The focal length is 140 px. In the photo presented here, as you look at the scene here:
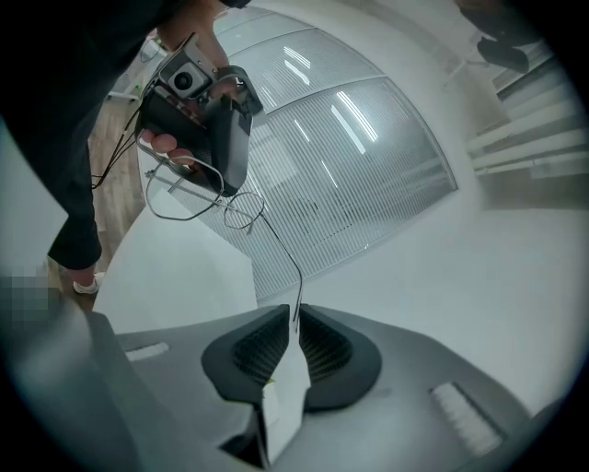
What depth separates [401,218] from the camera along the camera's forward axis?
70.0 cm

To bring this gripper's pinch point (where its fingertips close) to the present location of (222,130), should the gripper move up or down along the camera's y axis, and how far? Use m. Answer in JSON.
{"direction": "up", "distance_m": 0.141}

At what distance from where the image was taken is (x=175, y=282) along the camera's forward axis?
329 millimetres

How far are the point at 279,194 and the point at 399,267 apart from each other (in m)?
0.72

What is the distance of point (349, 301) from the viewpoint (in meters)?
0.58

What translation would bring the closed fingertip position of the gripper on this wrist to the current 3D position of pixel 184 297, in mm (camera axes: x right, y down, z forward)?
(-325, 135, 227)

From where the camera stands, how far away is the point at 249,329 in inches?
2.71

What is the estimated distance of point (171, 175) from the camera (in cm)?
79.2

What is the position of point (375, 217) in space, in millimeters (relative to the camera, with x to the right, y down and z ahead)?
(457, -99, 715)

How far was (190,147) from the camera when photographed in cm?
9.6

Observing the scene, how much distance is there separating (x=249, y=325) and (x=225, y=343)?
2.0 centimetres

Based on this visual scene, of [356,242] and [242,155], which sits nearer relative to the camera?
[242,155]

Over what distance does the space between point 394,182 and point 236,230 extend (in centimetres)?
97.7

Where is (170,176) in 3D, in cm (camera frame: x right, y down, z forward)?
(-92.9, -43.6, 79.3)

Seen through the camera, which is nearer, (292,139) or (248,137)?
(248,137)

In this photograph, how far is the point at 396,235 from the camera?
677mm

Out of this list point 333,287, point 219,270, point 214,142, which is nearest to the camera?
point 214,142

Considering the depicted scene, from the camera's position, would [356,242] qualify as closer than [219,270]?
No

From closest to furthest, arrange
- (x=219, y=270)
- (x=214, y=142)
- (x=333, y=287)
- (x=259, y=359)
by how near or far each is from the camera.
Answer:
1. (x=259, y=359)
2. (x=214, y=142)
3. (x=219, y=270)
4. (x=333, y=287)

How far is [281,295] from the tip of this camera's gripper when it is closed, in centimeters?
71.5

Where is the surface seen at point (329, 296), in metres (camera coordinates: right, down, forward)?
(0.173, 0.304, 0.641)

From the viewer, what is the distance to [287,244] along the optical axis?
0.77 meters

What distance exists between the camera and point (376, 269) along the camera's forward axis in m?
0.62

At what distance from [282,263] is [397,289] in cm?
59.2

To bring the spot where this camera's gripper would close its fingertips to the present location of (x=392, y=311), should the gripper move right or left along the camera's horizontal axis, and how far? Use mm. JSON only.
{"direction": "right", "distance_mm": 414}

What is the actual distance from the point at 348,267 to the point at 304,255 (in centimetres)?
24.7
